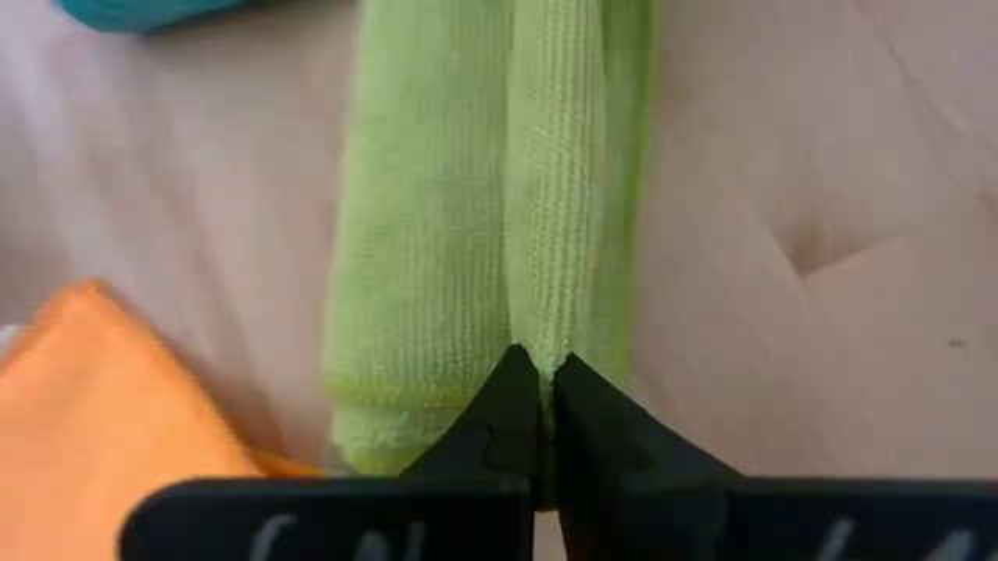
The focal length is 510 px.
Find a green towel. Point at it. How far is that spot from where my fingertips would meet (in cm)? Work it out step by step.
Where the fingertips would meet: pixel (546, 367), depth: about 10.9 cm
Green towel: pixel (484, 265), depth: about 11.5 cm
Forward = object depth - fingertip depth = 11.5 - 10.9 = 0.6 cm
Right of the fingertips: about -1.3 cm
Down from the fingertips: about -2.2 cm
Distance = sqrt(forward^2 + right^2 + down^2) = sqrt(0.6^2 + (-1.3)^2 + (-2.2)^2) = 2.6 cm
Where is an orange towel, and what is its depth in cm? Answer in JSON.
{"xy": [116, 430], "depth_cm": 13.9}
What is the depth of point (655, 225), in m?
0.13
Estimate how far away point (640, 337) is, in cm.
12.8
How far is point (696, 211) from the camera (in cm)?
13.0
